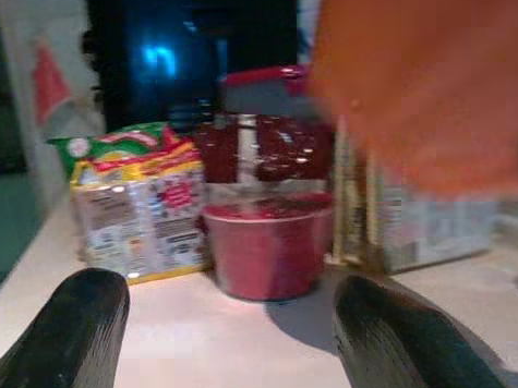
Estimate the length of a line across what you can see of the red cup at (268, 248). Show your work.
Physical size ≈ 10.8 cm
Edge pixels: (213, 255), (330, 242)
Apparent size = √((330 - 213)² + (255 - 242)²) = 118 px
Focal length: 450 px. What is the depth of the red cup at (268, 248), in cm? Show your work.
Distance from the camera = focal length × physical size / apparent size = 450 × 10.8 / 118 = 41.2 cm
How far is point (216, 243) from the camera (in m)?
0.422
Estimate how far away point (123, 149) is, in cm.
53.7
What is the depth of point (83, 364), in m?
0.069
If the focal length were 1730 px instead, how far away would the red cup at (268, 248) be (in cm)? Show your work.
Distance from the camera = focal length × physical size / apparent size = 1730 × 10.8 / 118 = 158.3 cm
